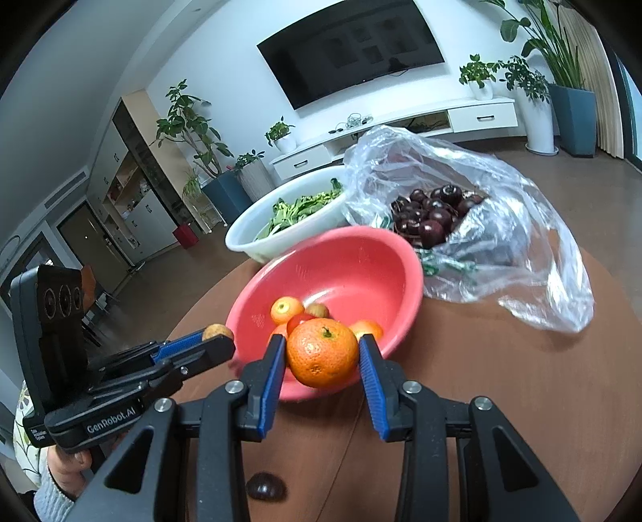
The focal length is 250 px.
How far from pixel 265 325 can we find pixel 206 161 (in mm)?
2509

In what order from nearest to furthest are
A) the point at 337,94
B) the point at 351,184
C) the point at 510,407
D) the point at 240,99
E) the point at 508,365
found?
the point at 510,407, the point at 508,365, the point at 351,184, the point at 337,94, the point at 240,99

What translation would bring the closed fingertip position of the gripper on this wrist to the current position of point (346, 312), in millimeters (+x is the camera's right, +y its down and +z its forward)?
(25, 0, 130)

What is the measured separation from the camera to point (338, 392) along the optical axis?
0.196 m

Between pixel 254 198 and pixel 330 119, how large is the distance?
1.050 metres

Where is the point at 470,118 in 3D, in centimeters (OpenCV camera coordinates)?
(99.9, -107.7, 117.5)

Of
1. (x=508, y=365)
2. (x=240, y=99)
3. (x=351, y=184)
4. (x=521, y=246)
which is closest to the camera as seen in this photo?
(x=508, y=365)

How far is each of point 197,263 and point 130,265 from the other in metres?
3.534

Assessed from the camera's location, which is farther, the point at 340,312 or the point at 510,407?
the point at 340,312

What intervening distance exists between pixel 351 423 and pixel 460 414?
129 mm

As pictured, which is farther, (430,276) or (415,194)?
(415,194)

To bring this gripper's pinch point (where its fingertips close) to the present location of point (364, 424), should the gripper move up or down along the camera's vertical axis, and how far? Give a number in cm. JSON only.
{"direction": "down", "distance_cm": 7.7}

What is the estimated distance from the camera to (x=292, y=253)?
0.954 ft

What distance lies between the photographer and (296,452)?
16.6 centimetres

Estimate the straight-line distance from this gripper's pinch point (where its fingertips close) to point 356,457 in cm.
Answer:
10.1

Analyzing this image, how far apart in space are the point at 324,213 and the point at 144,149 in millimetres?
3374

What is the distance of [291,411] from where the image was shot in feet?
0.653

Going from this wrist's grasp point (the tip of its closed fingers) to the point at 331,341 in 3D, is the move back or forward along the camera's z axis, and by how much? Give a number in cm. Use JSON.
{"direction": "back", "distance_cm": 1.8}

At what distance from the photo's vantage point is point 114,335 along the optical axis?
2.252 meters

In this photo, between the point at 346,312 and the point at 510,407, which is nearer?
the point at 510,407

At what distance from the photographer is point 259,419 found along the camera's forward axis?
65mm

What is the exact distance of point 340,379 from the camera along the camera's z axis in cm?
10.9

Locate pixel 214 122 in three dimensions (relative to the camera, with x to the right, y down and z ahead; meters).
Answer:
(-1.116, -1.621, 2.010)

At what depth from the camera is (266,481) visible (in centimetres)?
13.4

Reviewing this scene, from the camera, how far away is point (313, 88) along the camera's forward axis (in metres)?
1.598

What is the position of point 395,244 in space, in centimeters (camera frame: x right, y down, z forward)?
(6.7, -3.1, 21.6)

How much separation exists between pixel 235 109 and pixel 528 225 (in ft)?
8.395
